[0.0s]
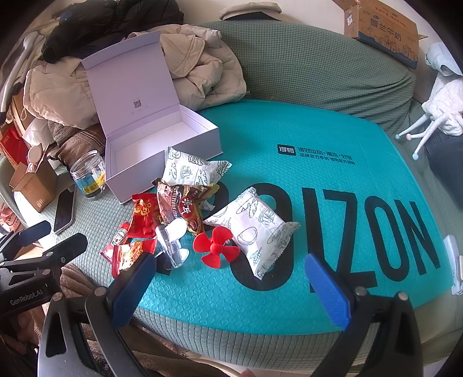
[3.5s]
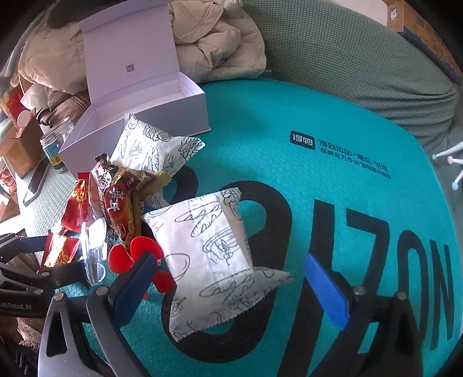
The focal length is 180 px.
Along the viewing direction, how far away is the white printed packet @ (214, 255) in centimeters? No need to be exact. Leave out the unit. 10
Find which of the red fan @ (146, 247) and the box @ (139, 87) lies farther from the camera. box
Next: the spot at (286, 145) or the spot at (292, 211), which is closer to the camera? spot at (292, 211)
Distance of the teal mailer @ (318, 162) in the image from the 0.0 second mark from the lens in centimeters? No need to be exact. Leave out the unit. 33
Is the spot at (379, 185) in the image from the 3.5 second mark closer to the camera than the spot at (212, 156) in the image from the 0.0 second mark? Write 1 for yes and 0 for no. 1
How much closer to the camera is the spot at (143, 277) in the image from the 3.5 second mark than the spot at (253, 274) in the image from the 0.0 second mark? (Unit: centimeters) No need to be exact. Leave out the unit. 12
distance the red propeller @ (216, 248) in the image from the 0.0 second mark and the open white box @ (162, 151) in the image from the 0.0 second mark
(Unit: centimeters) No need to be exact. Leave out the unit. 18
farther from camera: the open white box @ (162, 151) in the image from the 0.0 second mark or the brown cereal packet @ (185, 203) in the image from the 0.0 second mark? open white box
